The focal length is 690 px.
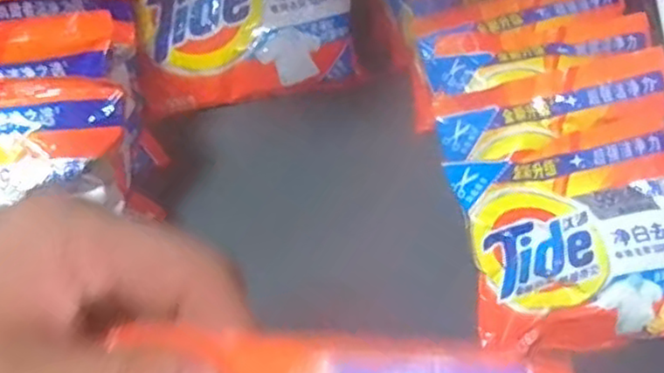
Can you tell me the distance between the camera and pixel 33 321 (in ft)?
0.560

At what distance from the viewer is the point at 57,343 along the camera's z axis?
17.3 centimetres

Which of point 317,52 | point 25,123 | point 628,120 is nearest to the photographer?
point 25,123

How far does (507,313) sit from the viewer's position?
447 mm

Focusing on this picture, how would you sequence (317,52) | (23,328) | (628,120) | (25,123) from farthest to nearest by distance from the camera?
(317,52) > (628,120) > (25,123) > (23,328)

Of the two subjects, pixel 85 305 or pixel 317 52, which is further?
pixel 317 52

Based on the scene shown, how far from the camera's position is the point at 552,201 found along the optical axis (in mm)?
455

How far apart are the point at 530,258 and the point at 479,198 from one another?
0.160 feet

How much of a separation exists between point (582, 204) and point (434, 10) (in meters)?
0.182

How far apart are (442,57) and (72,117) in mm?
260

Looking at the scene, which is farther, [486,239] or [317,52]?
[317,52]

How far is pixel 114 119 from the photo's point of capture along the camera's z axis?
43.8 centimetres

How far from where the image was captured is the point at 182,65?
55.5 cm

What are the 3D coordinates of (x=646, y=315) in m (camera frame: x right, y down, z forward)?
(0.198, 0.081, 0.440)

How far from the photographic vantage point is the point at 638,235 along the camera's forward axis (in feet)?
1.454

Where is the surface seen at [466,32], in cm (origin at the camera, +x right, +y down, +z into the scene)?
(10.1, -11.5, 51.2)

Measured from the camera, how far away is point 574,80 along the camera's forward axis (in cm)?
47.8

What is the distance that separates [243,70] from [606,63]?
281 millimetres

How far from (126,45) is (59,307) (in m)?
0.359

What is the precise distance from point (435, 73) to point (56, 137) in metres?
0.263

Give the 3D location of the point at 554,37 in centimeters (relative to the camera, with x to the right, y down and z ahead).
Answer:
(16.5, -11.1, 51.0)

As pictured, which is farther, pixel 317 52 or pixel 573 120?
pixel 317 52

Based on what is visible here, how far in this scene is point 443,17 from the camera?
0.521 metres
